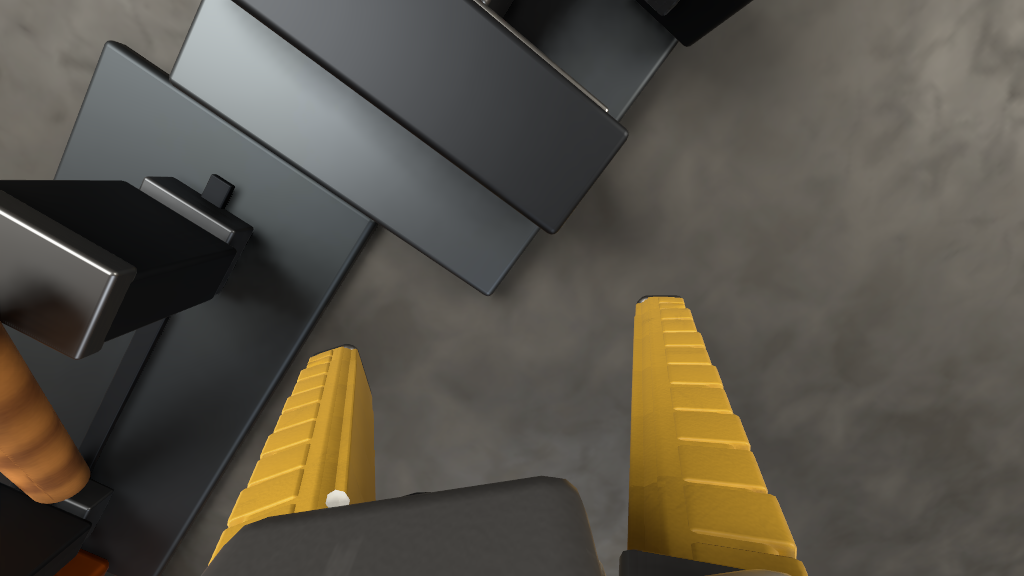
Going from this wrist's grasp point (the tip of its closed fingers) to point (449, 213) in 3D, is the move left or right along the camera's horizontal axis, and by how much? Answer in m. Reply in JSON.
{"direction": "left", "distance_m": 0.030}

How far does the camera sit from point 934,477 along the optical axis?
0.939ft

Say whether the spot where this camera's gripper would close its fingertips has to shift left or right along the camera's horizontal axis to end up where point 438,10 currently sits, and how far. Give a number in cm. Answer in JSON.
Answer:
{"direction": "left", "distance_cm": 1.8}

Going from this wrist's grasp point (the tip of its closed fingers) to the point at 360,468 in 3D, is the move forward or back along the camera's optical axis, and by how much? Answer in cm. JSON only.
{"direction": "back", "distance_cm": 6.7}

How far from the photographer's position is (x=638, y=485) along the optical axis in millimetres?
70

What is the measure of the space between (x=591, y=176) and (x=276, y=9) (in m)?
0.12

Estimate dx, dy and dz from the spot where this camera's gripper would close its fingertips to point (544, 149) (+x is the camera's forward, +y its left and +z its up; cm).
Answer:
(-3.7, -1.7, 7.6)

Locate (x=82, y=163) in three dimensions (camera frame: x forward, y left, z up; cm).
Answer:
(20.4, 23.8, 6.9)

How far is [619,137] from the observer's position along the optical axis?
0.423ft

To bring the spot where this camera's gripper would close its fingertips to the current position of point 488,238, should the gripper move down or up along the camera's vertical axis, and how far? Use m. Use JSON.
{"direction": "up", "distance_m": 0.055}

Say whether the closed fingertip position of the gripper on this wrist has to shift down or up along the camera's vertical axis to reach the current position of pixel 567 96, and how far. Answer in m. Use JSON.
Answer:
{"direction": "up", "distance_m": 0.092}

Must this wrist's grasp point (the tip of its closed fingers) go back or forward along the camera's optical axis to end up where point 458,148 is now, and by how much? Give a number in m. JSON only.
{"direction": "back", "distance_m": 0.038}

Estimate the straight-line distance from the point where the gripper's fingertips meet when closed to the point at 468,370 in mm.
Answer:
94

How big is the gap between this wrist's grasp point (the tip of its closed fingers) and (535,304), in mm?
78

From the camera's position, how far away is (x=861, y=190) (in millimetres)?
224

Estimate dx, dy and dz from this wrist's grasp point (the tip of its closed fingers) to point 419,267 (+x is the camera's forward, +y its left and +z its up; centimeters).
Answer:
(6.5, 5.3, 4.0)

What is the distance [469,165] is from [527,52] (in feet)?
0.13

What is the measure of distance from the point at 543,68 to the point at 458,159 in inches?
1.62

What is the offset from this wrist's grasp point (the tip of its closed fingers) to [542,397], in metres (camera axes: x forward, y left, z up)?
(0.093, -0.027, -0.050)

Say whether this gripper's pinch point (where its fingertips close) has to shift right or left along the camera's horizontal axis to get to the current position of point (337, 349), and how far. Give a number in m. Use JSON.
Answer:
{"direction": "left", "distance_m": 0.069}
